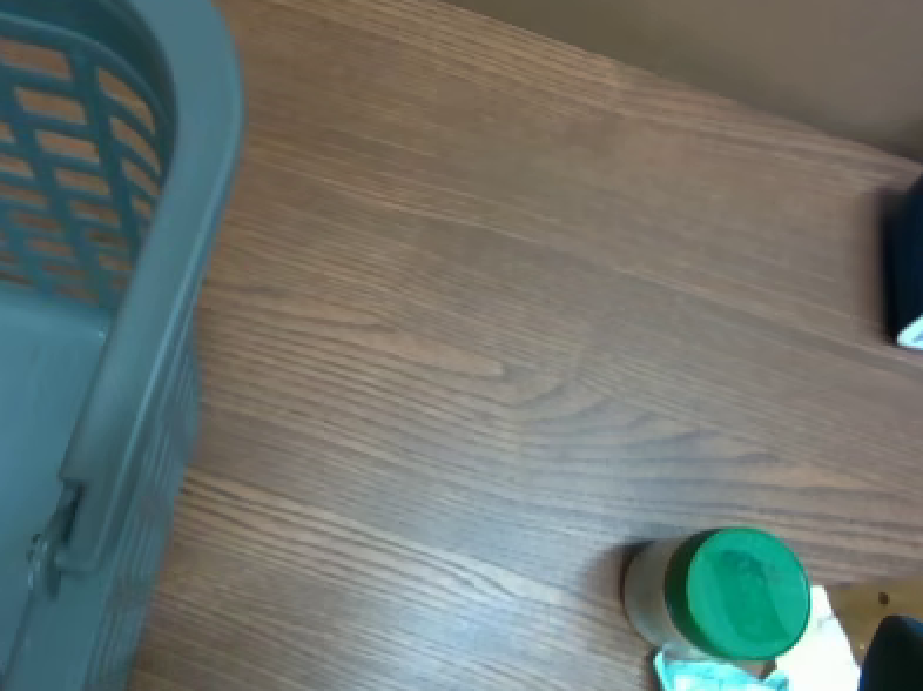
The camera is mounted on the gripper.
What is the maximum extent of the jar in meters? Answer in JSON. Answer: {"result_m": 0.098}
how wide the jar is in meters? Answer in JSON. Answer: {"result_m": 0.060}
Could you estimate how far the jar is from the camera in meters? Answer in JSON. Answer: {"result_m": 0.376}
